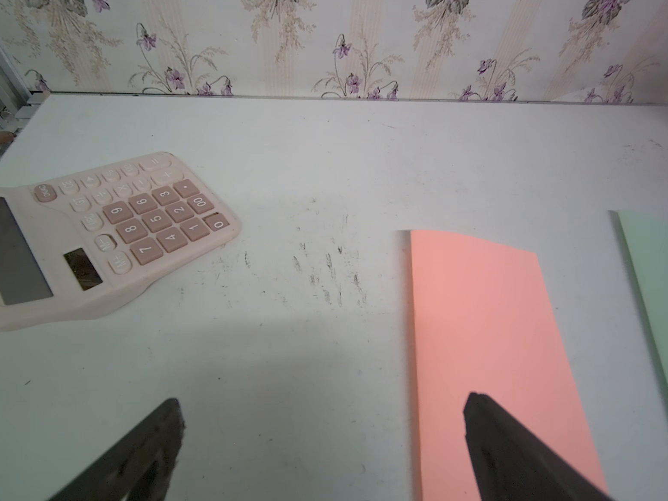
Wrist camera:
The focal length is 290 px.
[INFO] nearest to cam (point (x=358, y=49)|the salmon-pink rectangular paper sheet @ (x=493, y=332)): the salmon-pink rectangular paper sheet @ (x=493, y=332)
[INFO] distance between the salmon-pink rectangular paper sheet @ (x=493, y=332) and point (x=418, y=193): 13.5 centimeters
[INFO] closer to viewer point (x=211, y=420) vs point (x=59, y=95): point (x=211, y=420)
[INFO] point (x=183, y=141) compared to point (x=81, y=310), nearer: point (x=81, y=310)
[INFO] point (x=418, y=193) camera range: 28.6 centimeters
